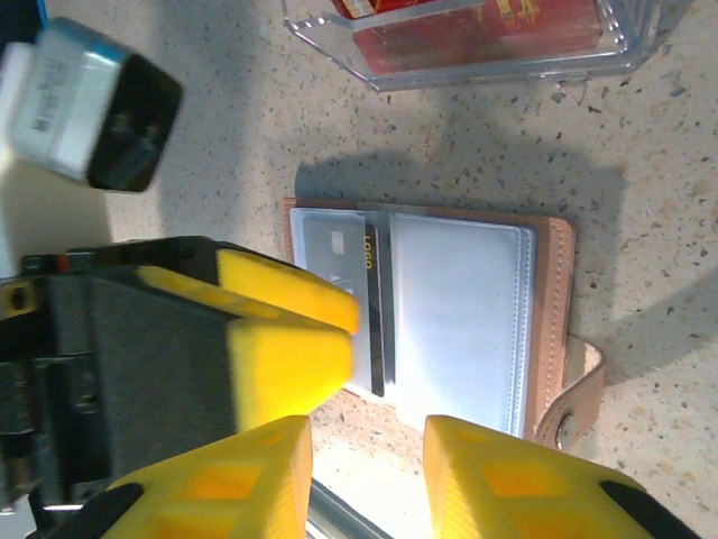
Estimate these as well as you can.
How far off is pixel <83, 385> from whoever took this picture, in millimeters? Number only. 109
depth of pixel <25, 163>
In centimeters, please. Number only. 12.8
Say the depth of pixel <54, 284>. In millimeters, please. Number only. 106
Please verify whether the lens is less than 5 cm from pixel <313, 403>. no
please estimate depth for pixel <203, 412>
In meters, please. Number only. 0.105
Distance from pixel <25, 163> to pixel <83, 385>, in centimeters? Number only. 7.0
